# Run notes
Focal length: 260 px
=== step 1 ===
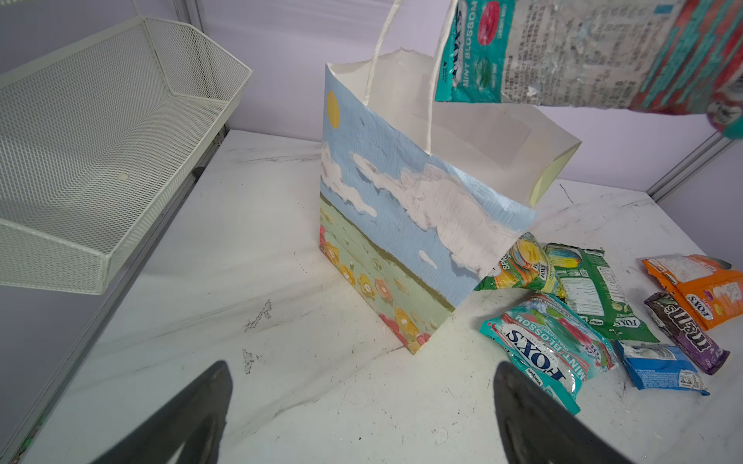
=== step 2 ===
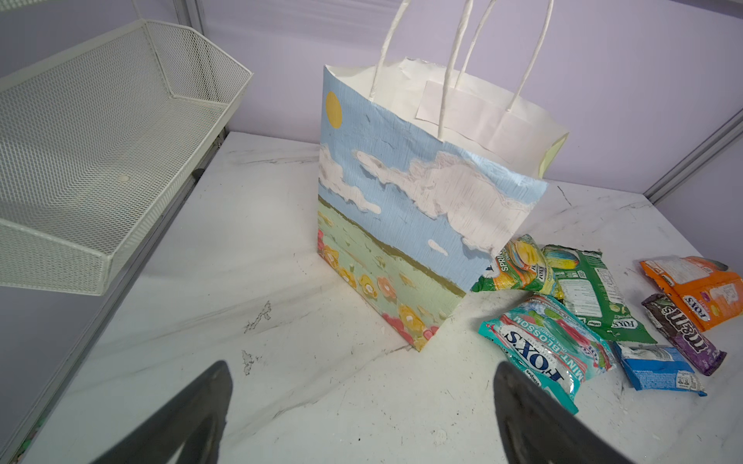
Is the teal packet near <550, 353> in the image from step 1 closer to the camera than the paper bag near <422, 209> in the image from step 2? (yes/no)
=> No
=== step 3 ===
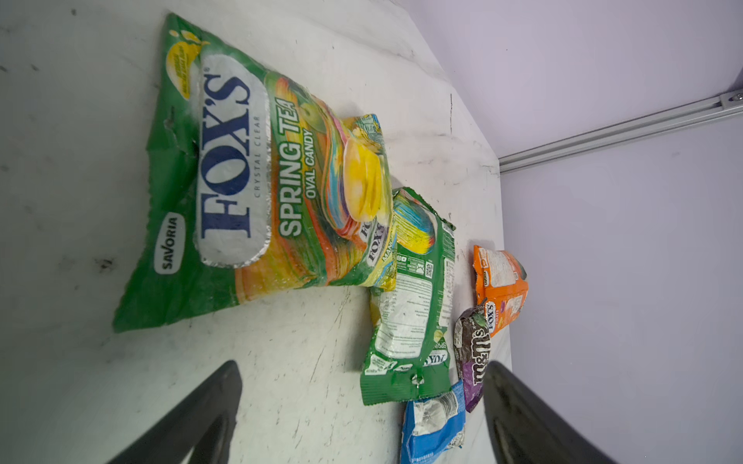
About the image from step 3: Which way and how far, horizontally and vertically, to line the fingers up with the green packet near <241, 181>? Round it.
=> Left 2 inches, then up 2 inches
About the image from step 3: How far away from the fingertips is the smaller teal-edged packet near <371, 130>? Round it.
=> 6 inches
